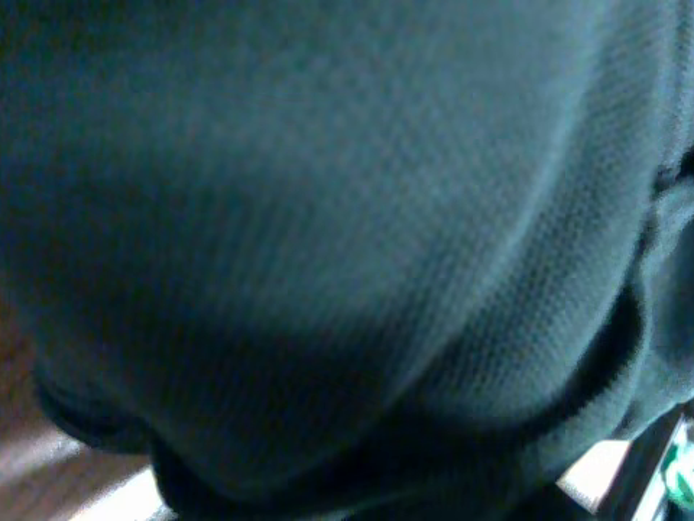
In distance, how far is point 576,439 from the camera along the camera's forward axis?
6.1 centimetres

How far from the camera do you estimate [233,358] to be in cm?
5.5

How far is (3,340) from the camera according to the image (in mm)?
74

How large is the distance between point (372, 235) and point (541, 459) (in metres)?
0.038

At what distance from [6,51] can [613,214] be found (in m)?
0.070

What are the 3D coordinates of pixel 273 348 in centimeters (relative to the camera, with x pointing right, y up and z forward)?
(-0.8, -1.0, 5.4)

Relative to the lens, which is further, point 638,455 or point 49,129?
point 638,455

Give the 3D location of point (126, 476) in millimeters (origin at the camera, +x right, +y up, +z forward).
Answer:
(-41, -41, 91)

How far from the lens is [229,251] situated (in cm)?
5.0

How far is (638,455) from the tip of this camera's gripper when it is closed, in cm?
31.3

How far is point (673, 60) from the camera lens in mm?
58

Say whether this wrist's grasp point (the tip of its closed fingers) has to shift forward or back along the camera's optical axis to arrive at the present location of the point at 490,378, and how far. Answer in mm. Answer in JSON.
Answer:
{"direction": "back", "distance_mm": 37}

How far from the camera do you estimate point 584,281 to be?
58 millimetres

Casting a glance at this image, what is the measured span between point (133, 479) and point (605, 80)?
103mm

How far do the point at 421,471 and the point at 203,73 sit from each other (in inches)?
2.12

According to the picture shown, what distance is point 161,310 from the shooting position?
54 mm

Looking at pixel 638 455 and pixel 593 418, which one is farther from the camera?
pixel 638 455

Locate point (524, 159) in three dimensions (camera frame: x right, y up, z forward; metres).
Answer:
(0.020, 0.012, 0.053)

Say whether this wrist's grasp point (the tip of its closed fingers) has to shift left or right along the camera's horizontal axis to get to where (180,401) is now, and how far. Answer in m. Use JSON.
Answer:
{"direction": "left", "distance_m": 0.027}

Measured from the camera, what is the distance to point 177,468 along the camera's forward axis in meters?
0.066

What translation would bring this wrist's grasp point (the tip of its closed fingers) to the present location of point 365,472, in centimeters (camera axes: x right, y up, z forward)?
(-0.4, 0.5, -3.2)

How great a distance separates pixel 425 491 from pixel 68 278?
5.1 centimetres

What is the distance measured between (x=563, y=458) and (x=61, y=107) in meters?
0.072

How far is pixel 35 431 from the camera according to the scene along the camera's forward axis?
0.080m
